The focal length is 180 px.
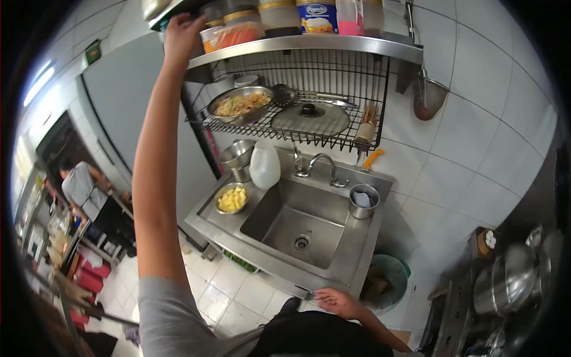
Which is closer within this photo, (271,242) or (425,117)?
(425,117)

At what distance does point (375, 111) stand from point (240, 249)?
0.781m

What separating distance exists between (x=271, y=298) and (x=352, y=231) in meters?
0.903

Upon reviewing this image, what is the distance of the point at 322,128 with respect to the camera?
565 millimetres

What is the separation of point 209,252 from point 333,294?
4.250ft

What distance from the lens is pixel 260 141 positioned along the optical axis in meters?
0.913

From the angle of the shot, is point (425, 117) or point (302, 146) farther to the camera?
point (302, 146)

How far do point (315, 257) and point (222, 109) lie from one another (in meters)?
0.937

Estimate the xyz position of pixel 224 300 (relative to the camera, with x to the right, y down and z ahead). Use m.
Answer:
(-0.546, 0.941, 1.253)

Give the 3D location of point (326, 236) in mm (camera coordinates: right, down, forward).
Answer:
(228, 299, 1079)

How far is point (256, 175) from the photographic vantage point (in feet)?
3.110

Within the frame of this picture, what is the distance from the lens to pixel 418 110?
422 millimetres

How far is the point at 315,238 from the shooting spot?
3.601 ft

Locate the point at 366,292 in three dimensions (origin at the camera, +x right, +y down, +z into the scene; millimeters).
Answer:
(467, 633, 902)

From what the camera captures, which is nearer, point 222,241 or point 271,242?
point 222,241

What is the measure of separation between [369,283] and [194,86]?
1451 mm

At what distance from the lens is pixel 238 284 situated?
131.4 cm

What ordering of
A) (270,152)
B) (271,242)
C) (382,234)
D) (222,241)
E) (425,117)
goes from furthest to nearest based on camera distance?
1. (271,242)
2. (382,234)
3. (270,152)
4. (222,241)
5. (425,117)

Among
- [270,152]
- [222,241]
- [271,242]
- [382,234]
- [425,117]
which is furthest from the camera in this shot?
[271,242]

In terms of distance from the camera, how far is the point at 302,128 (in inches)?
22.80

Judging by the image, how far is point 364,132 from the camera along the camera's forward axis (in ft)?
1.432

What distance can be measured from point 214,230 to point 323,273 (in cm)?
57.0

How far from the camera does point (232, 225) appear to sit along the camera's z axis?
897 millimetres
